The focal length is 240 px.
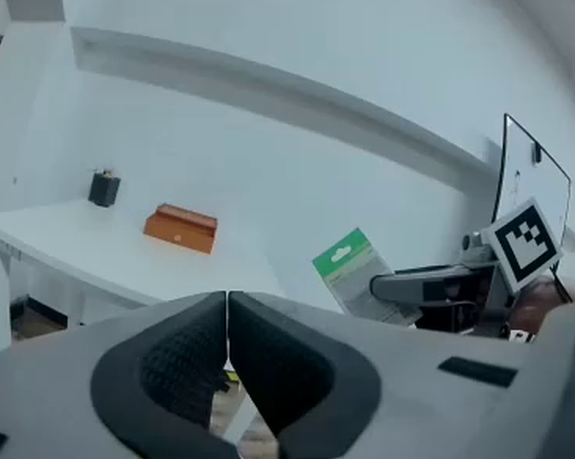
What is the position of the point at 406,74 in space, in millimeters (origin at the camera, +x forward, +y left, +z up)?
(984, -614, 702)

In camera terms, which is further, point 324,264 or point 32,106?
point 32,106

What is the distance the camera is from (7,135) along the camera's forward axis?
51.5 centimetres

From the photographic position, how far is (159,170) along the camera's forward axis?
36.16 inches

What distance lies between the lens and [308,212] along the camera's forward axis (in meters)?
1.154

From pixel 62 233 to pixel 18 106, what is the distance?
2.473ft

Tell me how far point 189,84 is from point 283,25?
496 millimetres

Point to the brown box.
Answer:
(181, 228)

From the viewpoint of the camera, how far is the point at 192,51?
74.3 centimetres

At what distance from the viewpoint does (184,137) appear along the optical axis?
91.8cm

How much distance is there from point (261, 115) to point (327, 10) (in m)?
0.591

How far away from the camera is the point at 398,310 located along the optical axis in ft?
0.928

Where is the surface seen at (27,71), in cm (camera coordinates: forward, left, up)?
(47.3, 109.0, 64.2)

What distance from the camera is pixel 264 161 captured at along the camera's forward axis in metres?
1.043

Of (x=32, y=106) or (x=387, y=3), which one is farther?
(x=387, y=3)

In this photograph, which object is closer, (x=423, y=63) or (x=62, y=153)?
(x=62, y=153)

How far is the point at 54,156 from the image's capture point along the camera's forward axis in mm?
746

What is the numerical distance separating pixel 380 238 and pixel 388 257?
0.128 metres
